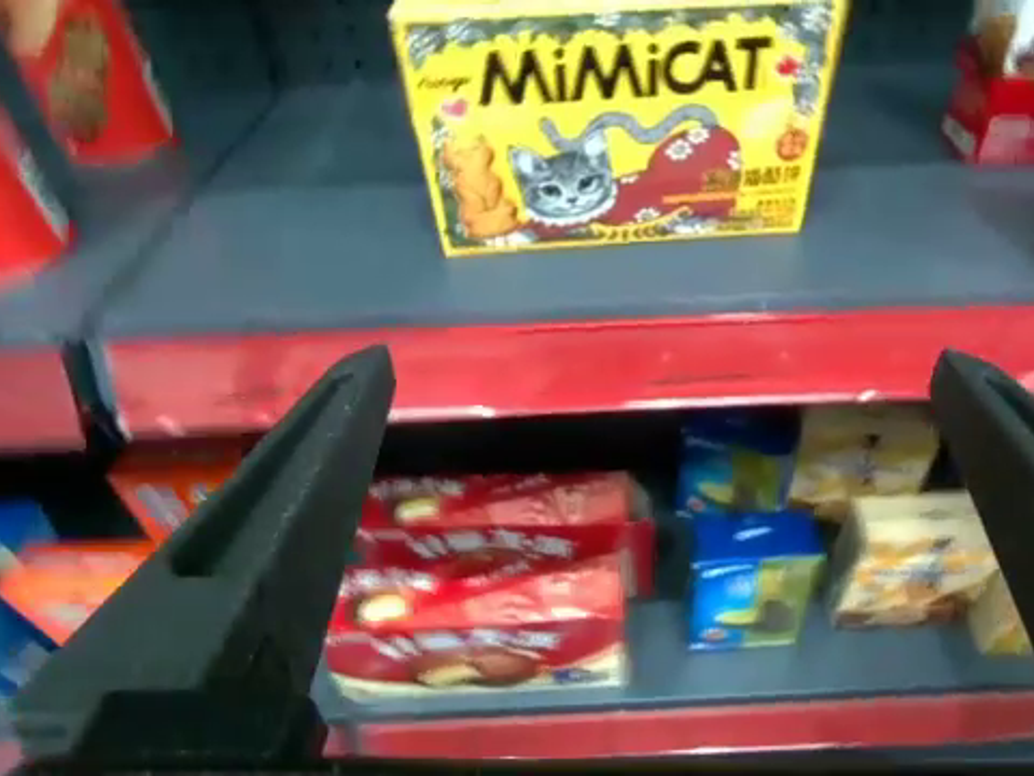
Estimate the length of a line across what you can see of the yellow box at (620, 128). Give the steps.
True size ~ 17.6 cm
Edges: (414, 128), (821, 128)
Size in the image = 821 - 414 = 407 px
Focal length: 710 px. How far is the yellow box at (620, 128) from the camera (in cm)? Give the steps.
Distance from the camera = focal length * true size / size in the image = 710 * 17.6 / 407 = 30.7 cm
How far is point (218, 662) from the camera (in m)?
0.07
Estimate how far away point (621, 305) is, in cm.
30.6
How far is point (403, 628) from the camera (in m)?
0.54
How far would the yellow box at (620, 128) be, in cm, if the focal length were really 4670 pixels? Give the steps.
Distance from the camera = focal length * true size / size in the image = 4670 * 17.6 / 407 = 201.9 cm
